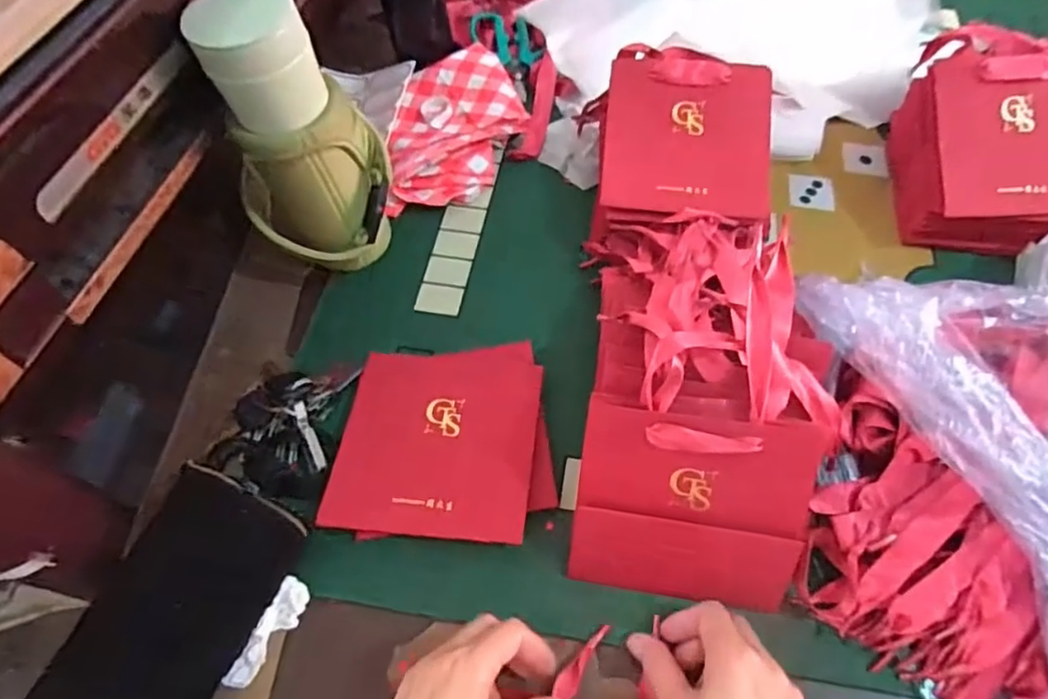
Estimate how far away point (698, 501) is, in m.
0.379
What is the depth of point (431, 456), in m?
0.455
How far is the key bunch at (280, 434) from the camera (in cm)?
45.7
